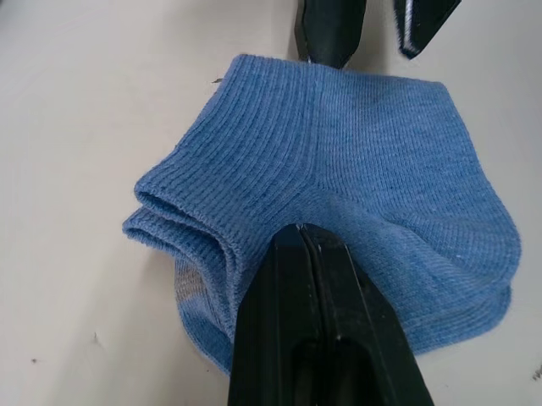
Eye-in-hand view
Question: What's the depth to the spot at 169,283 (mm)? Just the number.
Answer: 105

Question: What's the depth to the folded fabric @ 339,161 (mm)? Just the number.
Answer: 112

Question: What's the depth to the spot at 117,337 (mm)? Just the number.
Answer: 101

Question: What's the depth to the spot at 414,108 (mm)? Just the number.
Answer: 120

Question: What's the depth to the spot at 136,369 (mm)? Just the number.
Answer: 98

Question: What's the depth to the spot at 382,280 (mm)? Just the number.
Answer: 85

